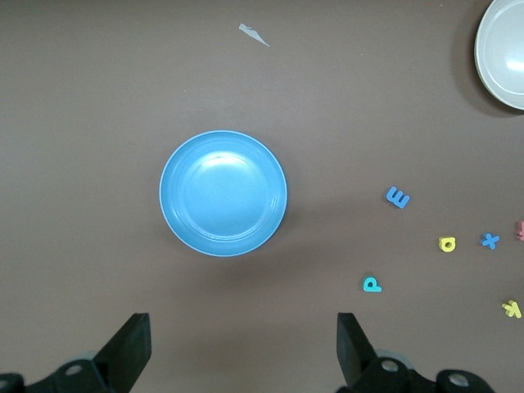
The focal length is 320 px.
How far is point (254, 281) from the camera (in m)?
0.537
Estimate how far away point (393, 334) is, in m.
0.560
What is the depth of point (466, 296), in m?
0.555
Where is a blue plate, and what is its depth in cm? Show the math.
Position in the image: (224, 188)
Edge pixels: (160, 193), (286, 193)
Size in pixels = 286 - 160 = 126 px
Physical size ≈ 19.5 cm
Depth = focal length · physical size / size in pixels = 320 · 19.5 / 126 = 49.5 cm
